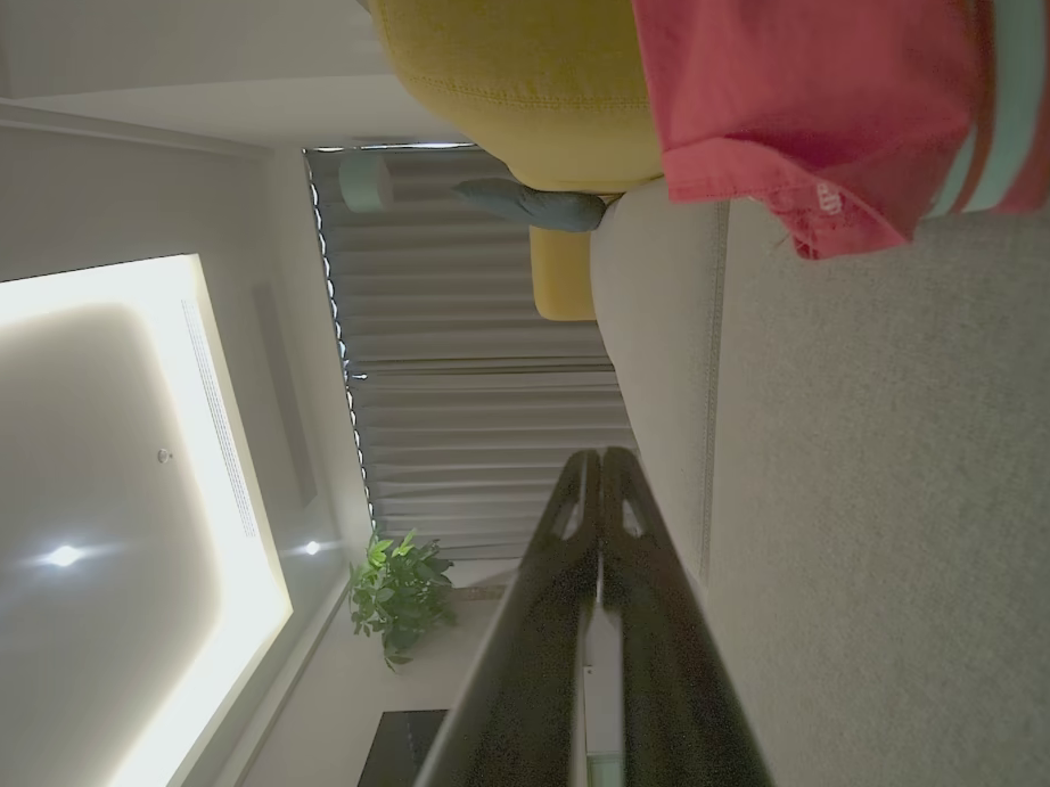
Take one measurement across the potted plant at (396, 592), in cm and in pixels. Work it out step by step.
True size ≈ 74.1 cm
Edges: (354, 628), (439, 557)
Size in pixels = √((439 − 354)² + (628 − 557)²) = 111 px
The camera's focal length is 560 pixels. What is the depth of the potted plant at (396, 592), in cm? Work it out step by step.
Distance from the camera = focal length × true size ÷ size in pixels = 560 × 74.1 ÷ 111 = 373.8 cm
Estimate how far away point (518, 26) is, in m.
0.47
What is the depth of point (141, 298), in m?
2.45
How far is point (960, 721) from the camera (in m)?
0.17
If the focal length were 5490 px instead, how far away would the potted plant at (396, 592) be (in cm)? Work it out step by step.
Distance from the camera = focal length × true size ÷ size in pixels = 5490 × 74.1 ÷ 111 = 3664.9 cm
